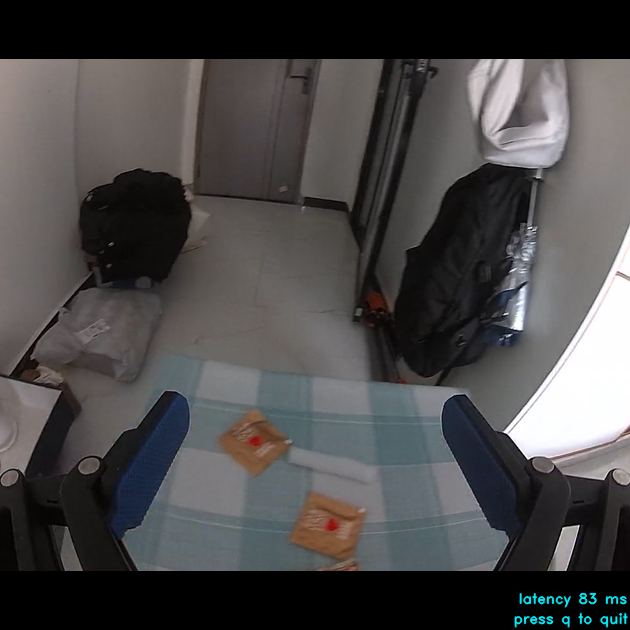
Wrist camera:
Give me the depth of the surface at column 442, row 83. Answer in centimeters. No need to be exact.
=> 82 centimetres.
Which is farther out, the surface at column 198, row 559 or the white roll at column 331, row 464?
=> The white roll at column 331, row 464.
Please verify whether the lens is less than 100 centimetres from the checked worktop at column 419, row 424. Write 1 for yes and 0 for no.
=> 1
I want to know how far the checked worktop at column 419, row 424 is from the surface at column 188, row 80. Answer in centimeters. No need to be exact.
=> 246 centimetres.
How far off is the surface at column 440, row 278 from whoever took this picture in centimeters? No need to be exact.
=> 57 centimetres.
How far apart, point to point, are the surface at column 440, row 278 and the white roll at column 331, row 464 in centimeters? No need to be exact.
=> 40 centimetres.
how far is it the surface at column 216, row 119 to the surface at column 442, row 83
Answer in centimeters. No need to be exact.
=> 181 centimetres.
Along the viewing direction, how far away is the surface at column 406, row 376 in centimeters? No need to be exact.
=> 104 centimetres.
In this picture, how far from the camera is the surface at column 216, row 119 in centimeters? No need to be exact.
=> 202 centimetres.
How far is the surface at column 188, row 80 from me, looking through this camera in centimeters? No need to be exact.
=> 172 centimetres.
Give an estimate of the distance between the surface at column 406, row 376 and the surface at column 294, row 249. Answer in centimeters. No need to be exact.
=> 101 centimetres.
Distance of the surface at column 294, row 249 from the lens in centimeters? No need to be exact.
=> 177 centimetres.
